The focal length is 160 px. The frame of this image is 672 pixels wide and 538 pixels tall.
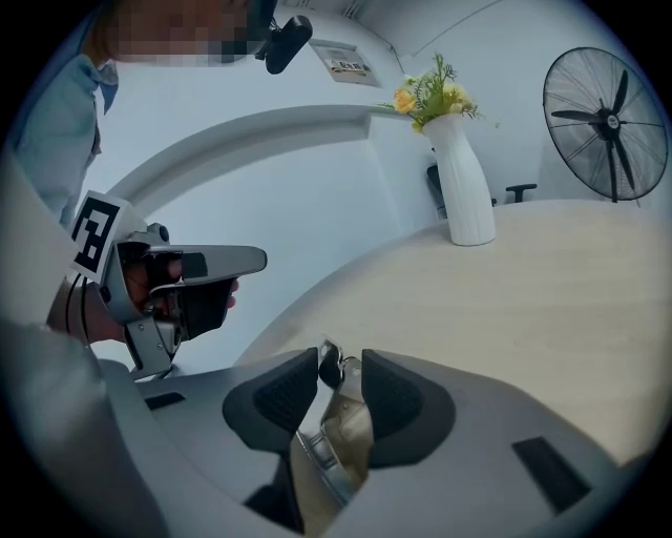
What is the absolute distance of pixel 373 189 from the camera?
0.980 metres

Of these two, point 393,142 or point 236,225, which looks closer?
point 236,225

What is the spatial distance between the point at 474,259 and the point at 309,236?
74.7 cm

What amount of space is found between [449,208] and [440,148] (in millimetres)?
116

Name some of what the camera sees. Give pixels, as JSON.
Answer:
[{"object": "metal clip", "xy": [342, 425]}]

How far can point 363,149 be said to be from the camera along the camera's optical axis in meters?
0.916

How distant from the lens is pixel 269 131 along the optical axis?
65.8cm

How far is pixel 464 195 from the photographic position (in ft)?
0.733

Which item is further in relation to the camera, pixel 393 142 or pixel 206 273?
pixel 393 142

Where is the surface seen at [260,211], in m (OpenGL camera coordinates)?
(-0.386, 0.287, -0.714)

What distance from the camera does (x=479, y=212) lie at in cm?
21.8

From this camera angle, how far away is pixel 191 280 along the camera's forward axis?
0.380 ft

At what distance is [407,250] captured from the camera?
1.262 feet

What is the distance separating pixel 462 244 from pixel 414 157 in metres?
1.147

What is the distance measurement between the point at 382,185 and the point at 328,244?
589 mm

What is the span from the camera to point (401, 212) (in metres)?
1.058

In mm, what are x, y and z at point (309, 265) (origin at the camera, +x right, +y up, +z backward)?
(-160, 22, -852)

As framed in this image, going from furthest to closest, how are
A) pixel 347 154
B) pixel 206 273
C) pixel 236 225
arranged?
pixel 347 154 > pixel 236 225 > pixel 206 273
